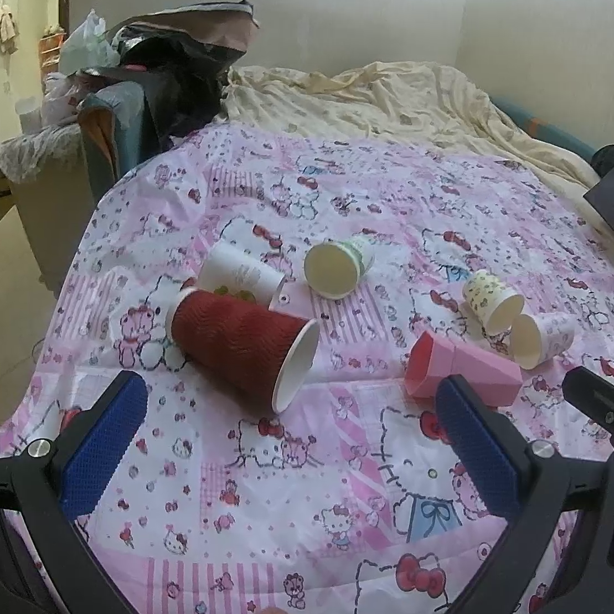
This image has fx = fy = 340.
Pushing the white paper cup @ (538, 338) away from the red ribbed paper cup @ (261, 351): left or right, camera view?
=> right
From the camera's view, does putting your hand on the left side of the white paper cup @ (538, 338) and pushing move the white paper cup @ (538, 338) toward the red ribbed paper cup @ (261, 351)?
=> no
